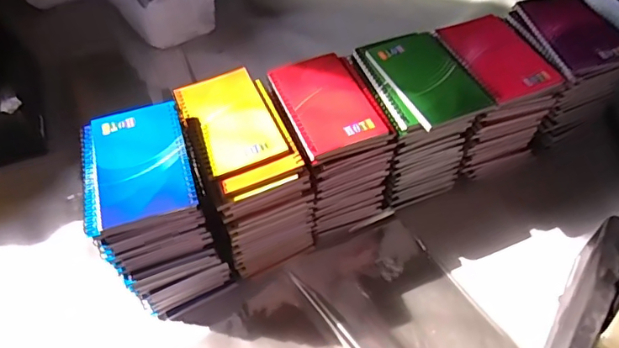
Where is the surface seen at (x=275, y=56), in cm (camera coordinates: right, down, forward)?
(-5.2, -18.0, 78.5)

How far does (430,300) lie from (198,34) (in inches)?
20.98

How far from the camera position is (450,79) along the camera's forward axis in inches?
20.91

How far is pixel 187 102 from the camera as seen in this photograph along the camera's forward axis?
20.88 inches

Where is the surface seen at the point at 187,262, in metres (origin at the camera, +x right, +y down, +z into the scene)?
(-0.117, 0.085, 0.488)

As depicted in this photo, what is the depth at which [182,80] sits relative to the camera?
0.750 metres

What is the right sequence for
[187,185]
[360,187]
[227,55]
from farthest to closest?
[227,55] > [360,187] > [187,185]

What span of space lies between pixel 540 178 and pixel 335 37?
1.218 ft

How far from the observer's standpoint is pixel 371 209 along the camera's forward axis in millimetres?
599

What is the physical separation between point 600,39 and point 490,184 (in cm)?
20.2

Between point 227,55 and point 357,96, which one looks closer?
point 357,96

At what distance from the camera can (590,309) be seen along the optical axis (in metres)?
0.451

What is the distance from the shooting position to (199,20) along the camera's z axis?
0.774 metres

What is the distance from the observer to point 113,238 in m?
0.430

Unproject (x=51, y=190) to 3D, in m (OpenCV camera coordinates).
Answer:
(-0.322, 0.020, 0.638)

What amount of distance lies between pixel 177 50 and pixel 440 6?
43.4 cm

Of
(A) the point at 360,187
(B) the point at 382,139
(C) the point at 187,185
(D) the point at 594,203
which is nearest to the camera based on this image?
(C) the point at 187,185

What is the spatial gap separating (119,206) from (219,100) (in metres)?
0.159

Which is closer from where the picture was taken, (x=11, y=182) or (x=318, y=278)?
(x=318, y=278)

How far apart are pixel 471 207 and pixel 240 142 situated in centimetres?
29.7

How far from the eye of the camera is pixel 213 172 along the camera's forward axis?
47.5 centimetres

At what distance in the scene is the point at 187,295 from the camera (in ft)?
1.773

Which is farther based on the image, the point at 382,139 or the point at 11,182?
the point at 11,182
